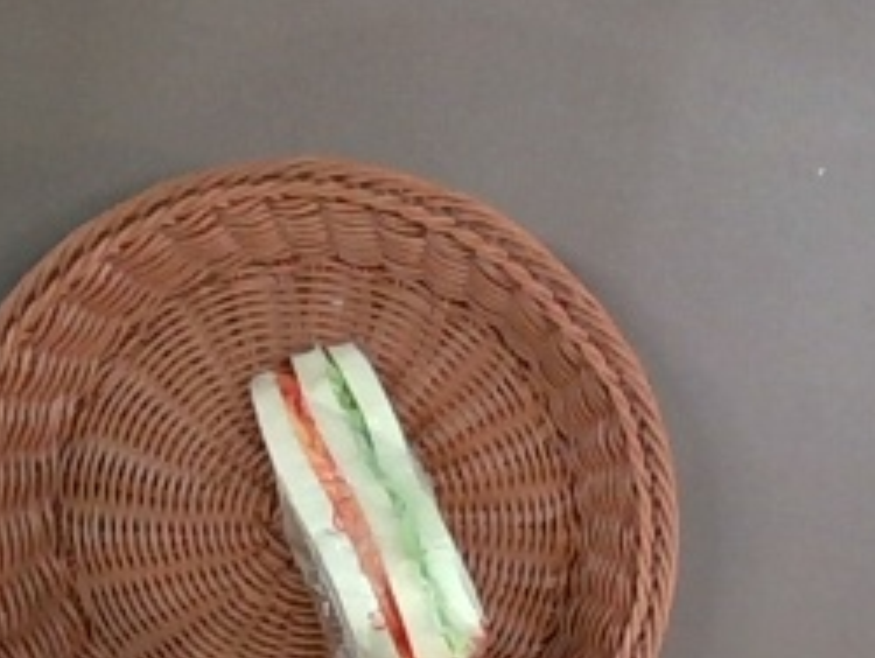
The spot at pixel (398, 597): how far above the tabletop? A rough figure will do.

Approx. 11 centimetres.

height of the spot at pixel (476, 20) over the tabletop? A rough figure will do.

Approx. 0 centimetres.

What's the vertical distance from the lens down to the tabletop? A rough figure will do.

Approx. 58 centimetres.

